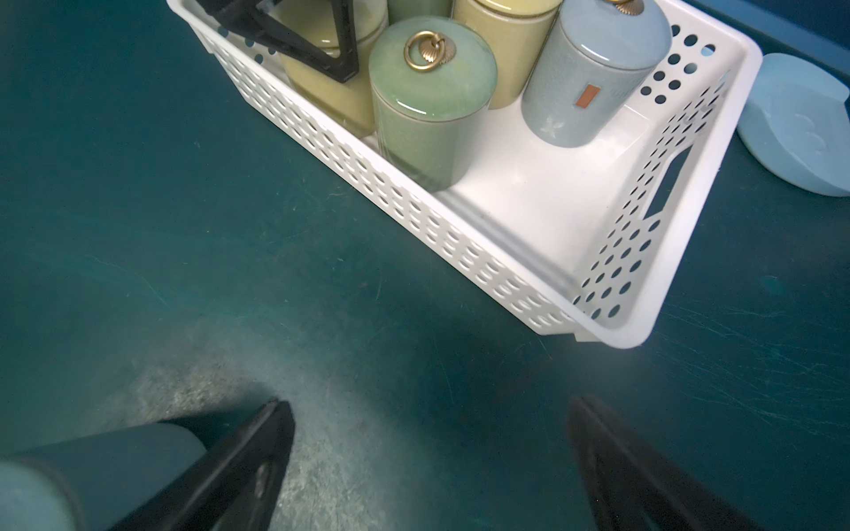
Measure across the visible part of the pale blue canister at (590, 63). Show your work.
Physical span ≈ 7.3 cm
Edges: (551, 30), (628, 96)
Span in pixels = √((628 - 551)² + (96 - 30)²) = 101 px
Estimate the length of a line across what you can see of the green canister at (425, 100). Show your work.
Physical span ≈ 7.1 cm
Edges: (371, 83), (481, 119)
Span in pixels = √((481 - 371)² + (119 - 83)²) = 116 px
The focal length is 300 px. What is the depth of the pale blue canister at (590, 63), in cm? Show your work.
Depth = focal length · physical span / span in pixels = 300 · 7.3 / 101 = 21.7 cm
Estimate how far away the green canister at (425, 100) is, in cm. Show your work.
Depth = focal length · physical span / span in pixels = 300 · 7.1 / 116 = 18.4 cm
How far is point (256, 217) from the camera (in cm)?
23.6
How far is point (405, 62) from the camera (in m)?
0.177
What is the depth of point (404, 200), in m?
0.199
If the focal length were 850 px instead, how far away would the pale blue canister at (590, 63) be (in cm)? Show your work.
Depth = focal length · physical span / span in pixels = 850 · 7.3 / 101 = 61.4 cm
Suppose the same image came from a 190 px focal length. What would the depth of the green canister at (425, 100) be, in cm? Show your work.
Depth = focal length · physical span / span in pixels = 190 · 7.1 / 116 = 11.6 cm
